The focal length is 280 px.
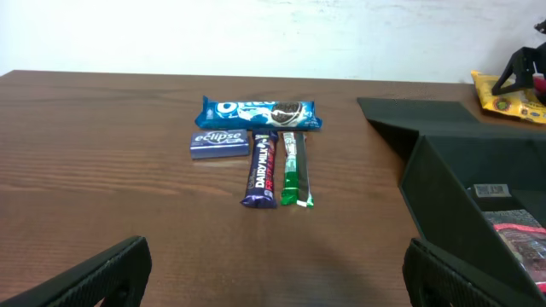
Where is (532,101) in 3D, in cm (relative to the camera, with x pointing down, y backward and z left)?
(-9.4, -49.3, -46.3)

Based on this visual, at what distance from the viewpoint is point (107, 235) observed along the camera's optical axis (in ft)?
0.927

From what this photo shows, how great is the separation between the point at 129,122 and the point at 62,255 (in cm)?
24.4

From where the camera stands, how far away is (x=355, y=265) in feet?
0.867

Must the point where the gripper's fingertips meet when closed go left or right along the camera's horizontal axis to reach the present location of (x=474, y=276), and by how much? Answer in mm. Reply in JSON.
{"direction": "right", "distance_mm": 49}

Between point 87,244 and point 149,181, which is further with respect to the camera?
point 149,181

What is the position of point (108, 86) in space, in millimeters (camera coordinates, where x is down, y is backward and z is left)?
(-138, -559, 339)

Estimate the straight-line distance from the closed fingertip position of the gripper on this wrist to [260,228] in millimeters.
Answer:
206

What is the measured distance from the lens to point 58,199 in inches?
12.55

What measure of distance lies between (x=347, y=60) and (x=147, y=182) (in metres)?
0.485

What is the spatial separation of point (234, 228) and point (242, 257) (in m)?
0.036

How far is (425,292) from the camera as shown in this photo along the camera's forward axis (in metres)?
0.083

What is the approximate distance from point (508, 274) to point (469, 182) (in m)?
0.168

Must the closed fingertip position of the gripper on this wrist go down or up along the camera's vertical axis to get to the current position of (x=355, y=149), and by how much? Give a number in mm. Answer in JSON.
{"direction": "up", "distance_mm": 40}

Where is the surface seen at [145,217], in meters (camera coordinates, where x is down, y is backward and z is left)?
(0.070, -0.302, 0.142)

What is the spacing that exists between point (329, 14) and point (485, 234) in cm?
49.4

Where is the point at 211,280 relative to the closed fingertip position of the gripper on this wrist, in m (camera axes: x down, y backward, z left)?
(0.080, -0.155, 0.057)

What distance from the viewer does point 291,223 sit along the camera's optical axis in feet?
0.988

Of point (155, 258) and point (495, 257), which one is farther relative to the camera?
point (155, 258)

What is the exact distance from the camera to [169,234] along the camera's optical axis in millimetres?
286

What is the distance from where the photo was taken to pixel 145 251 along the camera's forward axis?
94 millimetres

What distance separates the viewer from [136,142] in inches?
16.12

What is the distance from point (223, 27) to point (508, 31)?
59.5 cm

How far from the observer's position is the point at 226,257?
0.876 feet

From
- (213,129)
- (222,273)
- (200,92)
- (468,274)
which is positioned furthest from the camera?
(200,92)

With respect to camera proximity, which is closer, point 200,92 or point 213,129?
point 213,129

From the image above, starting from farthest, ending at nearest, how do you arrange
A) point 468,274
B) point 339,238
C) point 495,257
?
point 339,238, point 495,257, point 468,274
